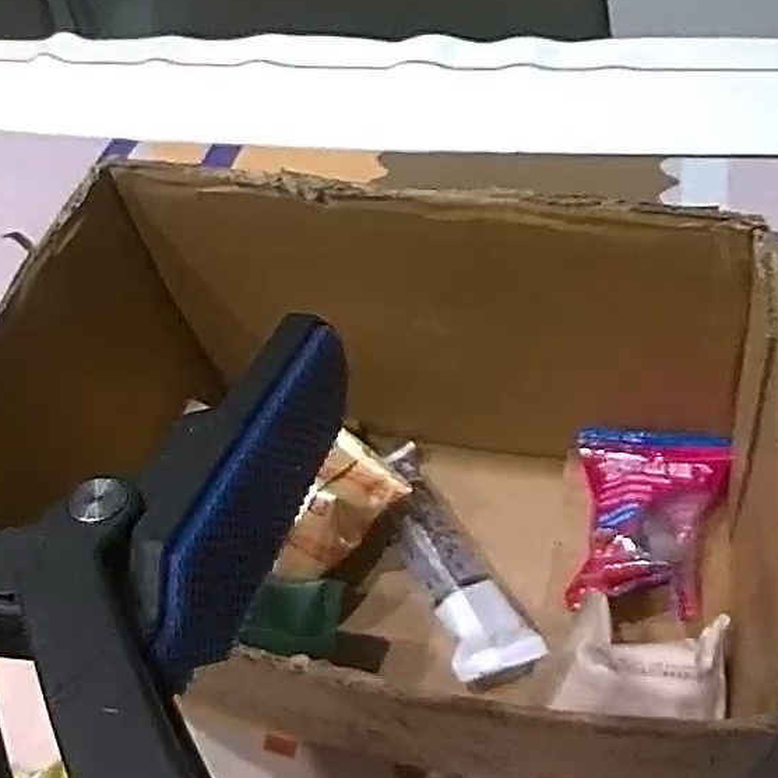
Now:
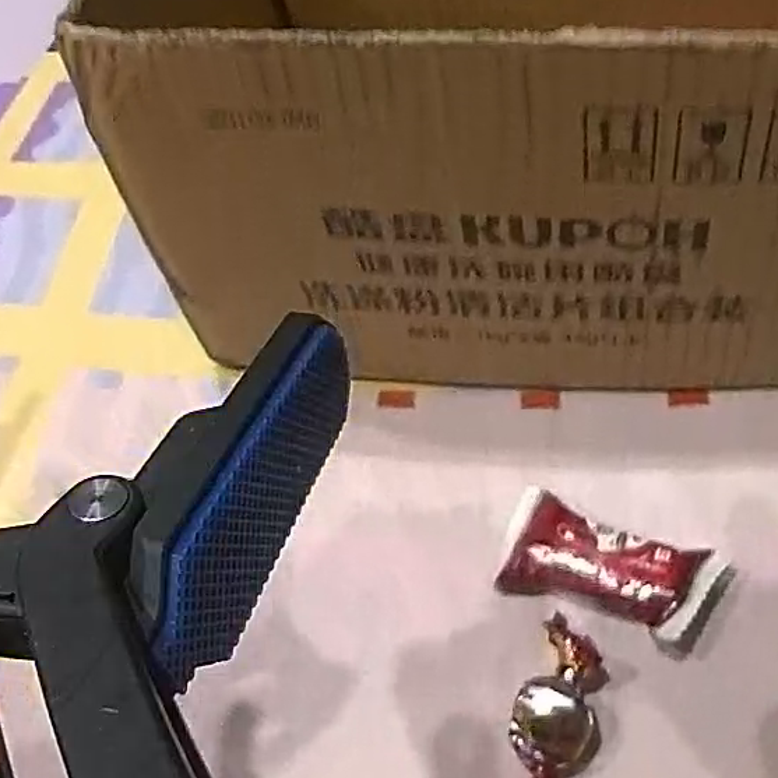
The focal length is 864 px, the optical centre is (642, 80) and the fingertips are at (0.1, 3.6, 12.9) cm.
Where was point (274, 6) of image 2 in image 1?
[182, 333]
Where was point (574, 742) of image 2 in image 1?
out of view
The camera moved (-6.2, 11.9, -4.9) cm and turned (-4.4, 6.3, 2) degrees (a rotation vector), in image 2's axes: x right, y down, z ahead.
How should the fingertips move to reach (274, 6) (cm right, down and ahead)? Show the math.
Same point in image 1: (182, 333)
Lens distortion: too large to triangulate
Depth by eye ≈ 33.9 cm
Right of the camera ≈ -15.5 cm
Down from the camera ≈ -3.1 cm
From the fingertips = (right, down, depth) - fingertips = (-15.5, -3.1, 33.9) - (0.1, 3.6, 12.9) = (-15.6, -6.7, 21.0) cm
Between the fingers? no
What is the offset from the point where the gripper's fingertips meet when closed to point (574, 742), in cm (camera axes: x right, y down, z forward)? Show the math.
Same point in image 1: out of view, so can't triangulate
Depth by eye ≈ 17.6 cm
Right of the camera ≈ -1.8 cm
Down from the camera ≈ 17.3 cm
From the fingertips = (right, down, depth) - fingertips = (-1.8, 17.3, 17.6) - (0.1, 3.6, 12.9) = (-1.9, 13.7, 4.7) cm
Between the fingers? no
